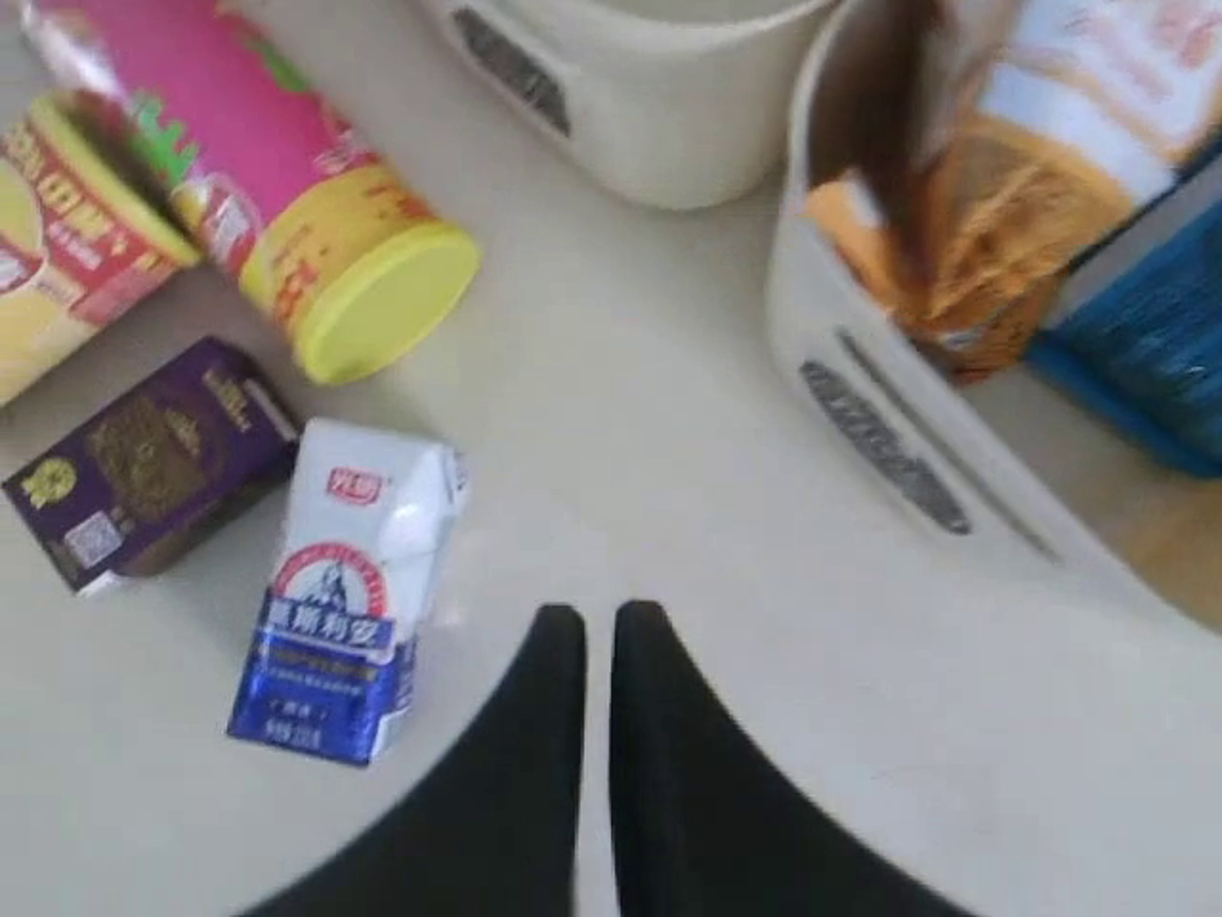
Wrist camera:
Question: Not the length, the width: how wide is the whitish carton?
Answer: 48 mm

